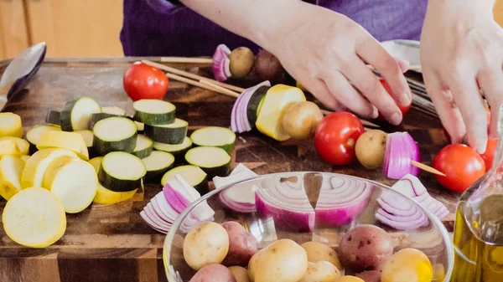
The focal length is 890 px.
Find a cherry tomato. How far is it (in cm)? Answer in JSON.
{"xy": [458, 166], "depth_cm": 67.5}
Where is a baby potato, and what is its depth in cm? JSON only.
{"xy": [205, 245], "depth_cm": 53.3}
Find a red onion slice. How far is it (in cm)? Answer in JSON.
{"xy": [341, 201], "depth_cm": 58.4}
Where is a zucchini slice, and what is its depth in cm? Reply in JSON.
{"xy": [71, 182], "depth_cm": 65.1}
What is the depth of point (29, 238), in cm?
61.1
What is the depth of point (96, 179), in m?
0.66
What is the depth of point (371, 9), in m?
0.91
